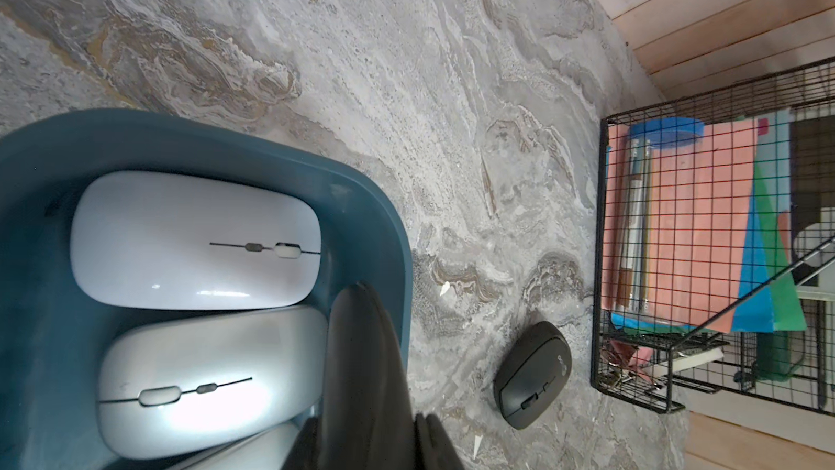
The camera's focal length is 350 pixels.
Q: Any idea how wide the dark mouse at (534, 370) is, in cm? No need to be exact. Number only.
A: 6
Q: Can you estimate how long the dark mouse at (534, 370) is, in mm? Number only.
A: 86
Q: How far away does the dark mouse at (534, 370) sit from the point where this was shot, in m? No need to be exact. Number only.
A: 0.30
